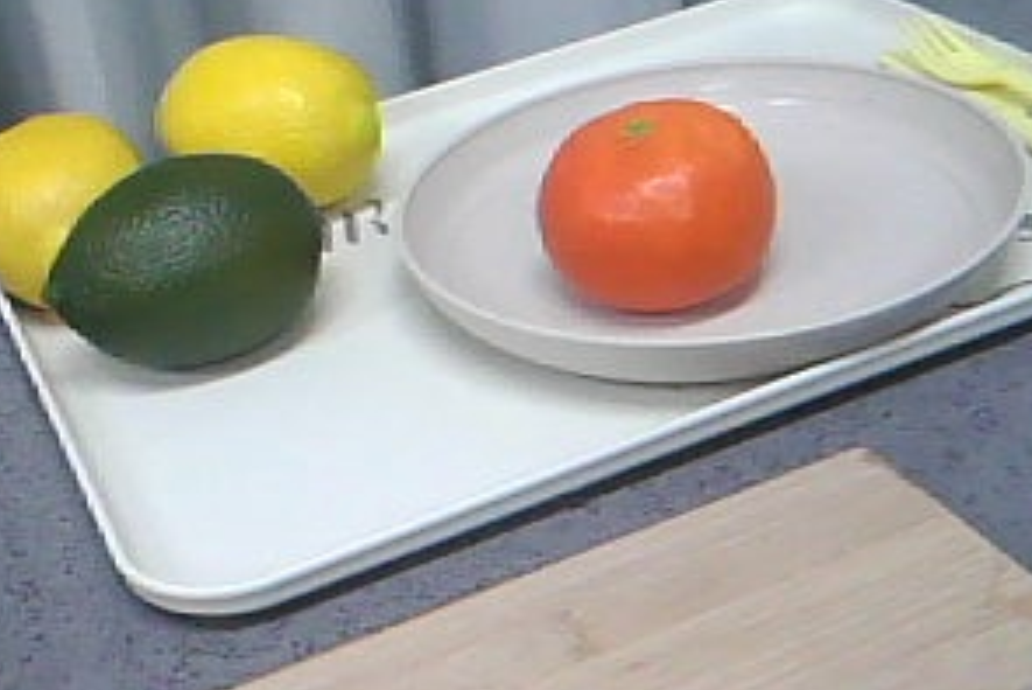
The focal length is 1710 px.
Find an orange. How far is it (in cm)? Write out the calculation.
Position in the image: (659, 201)
Edges: (540, 206), (774, 206)
Size in the image = 774 - 540 = 234 px
True size ≈ 6.9 cm
Distance from the camera = focal length × true size / size in the image = 1710 × 6.9 / 234 = 50.4 cm
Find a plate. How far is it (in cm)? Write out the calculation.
Position in the image: (900, 176)
Edges: (404, 245), (1025, 198)
Size in the image = √((1025 - 404)² + (245 - 198)²) = 623 px
True size ≈ 19.5 cm
Distance from the camera = focal length × true size / size in the image = 1710 × 19.5 / 623 = 53.5 cm
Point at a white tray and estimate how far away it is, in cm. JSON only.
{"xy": [372, 439], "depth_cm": 49.6}
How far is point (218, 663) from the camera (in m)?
0.428
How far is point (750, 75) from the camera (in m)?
0.638
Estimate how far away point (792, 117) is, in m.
0.627
